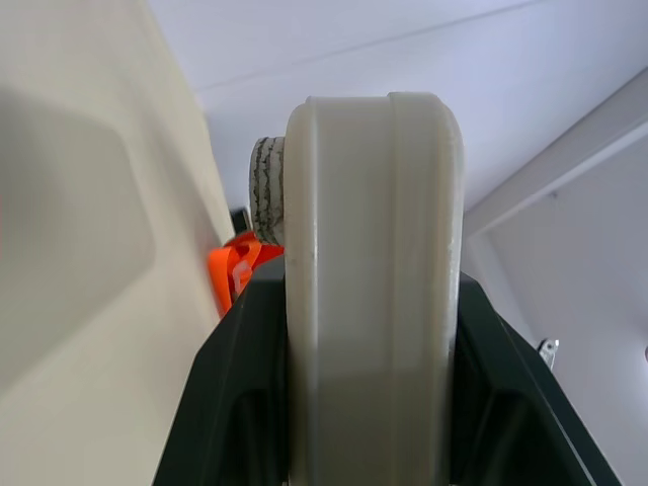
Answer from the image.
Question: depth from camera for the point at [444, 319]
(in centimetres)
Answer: 6.2

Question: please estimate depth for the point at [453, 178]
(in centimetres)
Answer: 6.4

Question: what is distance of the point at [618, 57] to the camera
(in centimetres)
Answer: 93.3

